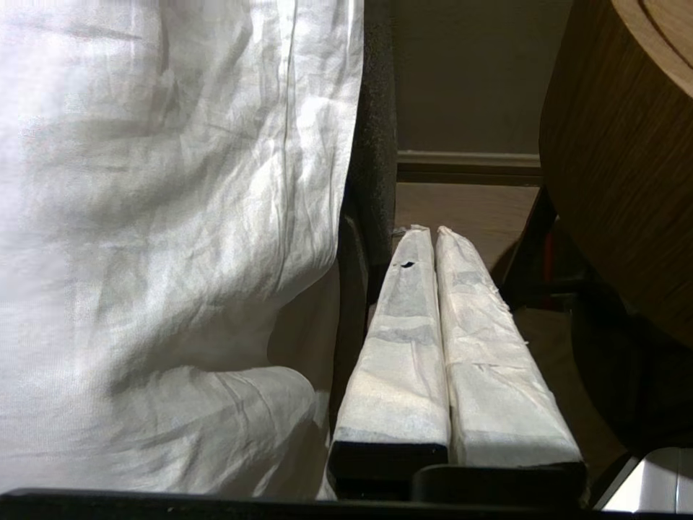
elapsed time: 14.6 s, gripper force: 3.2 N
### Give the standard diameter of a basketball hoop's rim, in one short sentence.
A standard basketball rim is 18 inches, or about 46 centimetres, across.

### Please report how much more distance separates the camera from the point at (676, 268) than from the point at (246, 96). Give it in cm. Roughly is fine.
4 cm

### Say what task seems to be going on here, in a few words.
Handling a white cloth

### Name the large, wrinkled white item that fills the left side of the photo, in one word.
Cloth

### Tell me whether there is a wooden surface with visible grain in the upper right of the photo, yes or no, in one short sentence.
Yes, there is a wooden surface with visible grain in the upper right.

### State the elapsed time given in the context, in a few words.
14.6 seconds

